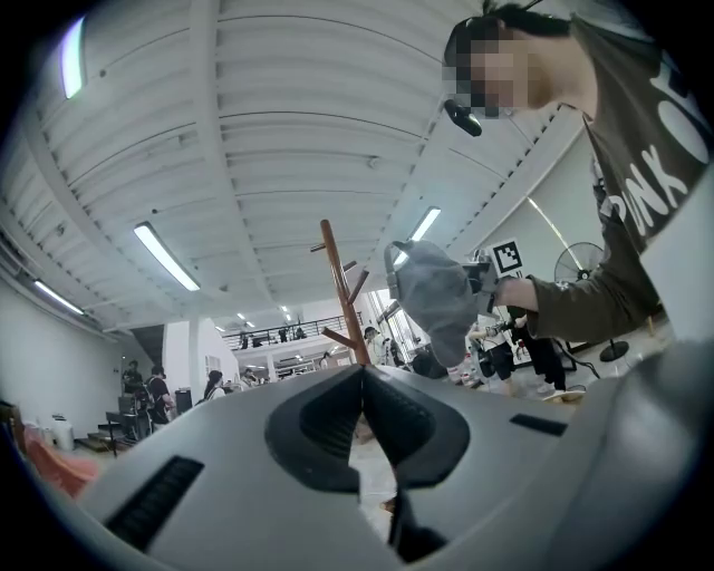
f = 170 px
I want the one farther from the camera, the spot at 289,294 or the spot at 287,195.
the spot at 289,294
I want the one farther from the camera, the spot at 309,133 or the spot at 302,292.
the spot at 302,292
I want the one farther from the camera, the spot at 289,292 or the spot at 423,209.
the spot at 289,292
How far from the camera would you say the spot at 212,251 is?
about 1.73 m
